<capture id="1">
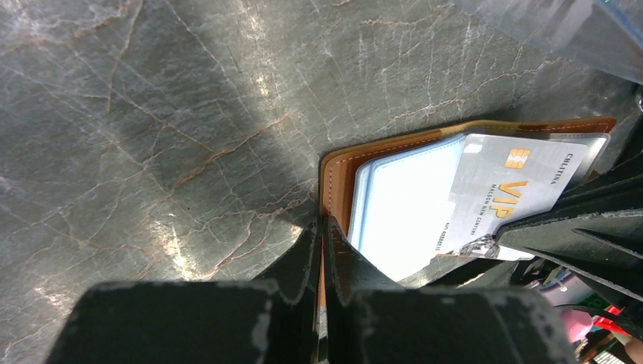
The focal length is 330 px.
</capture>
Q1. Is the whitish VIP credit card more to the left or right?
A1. right

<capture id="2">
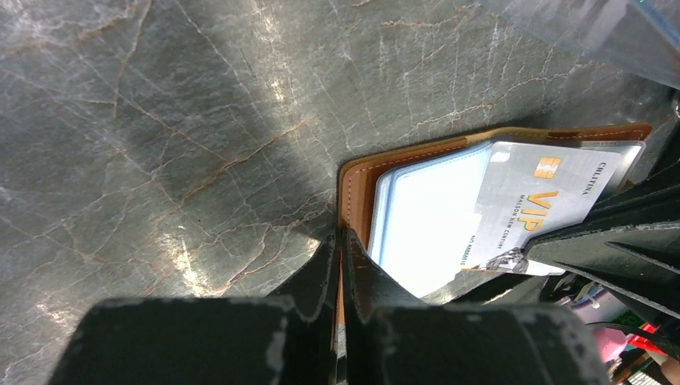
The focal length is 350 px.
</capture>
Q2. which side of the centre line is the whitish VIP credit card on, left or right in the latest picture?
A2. right

